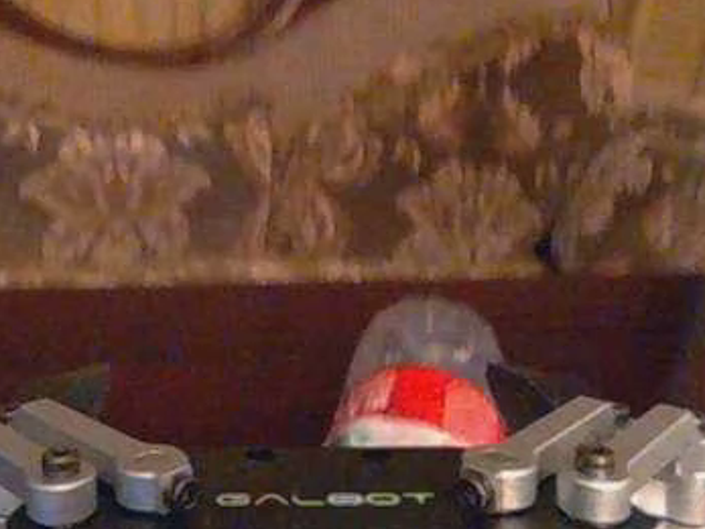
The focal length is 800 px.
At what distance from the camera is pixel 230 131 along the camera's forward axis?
1.400m

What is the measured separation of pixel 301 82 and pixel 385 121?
0.767 ft

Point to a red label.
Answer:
(423, 377)

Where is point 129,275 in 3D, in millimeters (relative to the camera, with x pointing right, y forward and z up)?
(-379, 1328, -19)

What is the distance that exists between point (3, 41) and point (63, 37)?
11.4 centimetres

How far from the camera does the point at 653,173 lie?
4.581 feet

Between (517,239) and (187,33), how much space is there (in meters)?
1.039

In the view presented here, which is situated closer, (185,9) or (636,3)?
(185,9)

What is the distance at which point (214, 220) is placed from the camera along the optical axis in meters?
1.386

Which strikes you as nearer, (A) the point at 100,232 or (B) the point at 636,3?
(A) the point at 100,232

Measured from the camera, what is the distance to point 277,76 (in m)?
1.584

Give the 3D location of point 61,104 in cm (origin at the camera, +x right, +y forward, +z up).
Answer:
(-50.8, 133.2, 27.9)

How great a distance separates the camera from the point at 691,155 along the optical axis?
4.607 ft

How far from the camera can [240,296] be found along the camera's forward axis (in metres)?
0.453

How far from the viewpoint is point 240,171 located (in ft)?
4.617

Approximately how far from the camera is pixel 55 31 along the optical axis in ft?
4.695

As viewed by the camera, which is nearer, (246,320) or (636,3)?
(246,320)

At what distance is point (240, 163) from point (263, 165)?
4.9 cm
